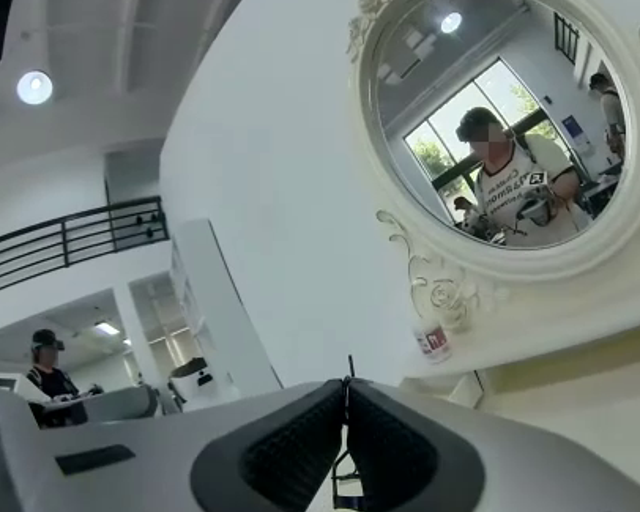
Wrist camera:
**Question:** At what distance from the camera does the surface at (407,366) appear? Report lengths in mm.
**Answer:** About 432 mm

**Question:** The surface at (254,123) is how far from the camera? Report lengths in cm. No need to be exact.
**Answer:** About 90 cm

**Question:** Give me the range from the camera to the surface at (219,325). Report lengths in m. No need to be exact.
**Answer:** About 1.34 m

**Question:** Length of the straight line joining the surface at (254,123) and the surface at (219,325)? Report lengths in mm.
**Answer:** About 1096 mm

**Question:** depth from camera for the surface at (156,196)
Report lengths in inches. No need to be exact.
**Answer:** About 145 in

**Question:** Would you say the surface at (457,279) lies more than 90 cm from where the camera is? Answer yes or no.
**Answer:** No

